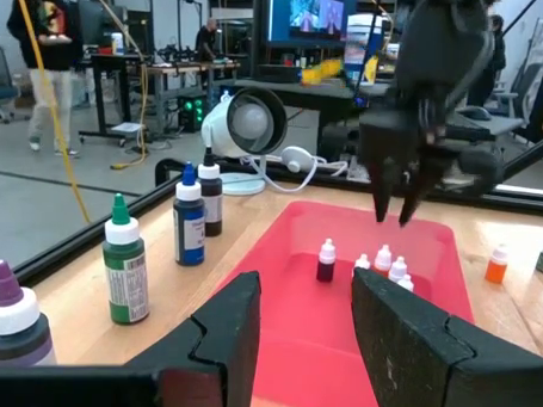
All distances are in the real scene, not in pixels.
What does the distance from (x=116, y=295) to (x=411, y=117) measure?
297mm

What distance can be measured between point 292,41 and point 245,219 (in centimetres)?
86.3

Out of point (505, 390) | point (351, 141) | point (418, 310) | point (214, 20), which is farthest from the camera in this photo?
point (214, 20)

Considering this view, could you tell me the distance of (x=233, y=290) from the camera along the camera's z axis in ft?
0.289

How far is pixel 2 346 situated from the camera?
21.4 cm

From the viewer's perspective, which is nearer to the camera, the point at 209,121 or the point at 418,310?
the point at 418,310

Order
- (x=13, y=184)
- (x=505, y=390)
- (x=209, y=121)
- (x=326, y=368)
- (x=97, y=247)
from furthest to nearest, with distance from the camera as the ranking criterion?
(x=13, y=184), (x=209, y=121), (x=97, y=247), (x=326, y=368), (x=505, y=390)

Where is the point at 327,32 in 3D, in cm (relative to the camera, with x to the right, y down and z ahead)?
(19.1, -58.4, 133.3)

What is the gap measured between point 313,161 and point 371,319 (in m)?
0.653

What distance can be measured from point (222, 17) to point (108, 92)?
1397 mm

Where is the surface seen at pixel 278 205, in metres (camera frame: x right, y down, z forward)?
(0.011, 0.004, 0.636)

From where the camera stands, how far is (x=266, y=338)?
26.0 cm

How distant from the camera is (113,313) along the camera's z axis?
0.343m

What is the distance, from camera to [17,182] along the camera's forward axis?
296.4 centimetres

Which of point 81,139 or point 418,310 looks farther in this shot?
point 81,139

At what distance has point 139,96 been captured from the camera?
3.743 m

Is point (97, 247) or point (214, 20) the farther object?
point (214, 20)

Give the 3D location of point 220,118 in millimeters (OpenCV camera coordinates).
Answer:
(-82, -135, 618)

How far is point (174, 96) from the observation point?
12.356 ft

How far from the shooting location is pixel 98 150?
11.790ft

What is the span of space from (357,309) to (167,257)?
0.394 m

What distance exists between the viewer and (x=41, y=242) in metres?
2.096

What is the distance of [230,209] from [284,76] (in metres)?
0.717
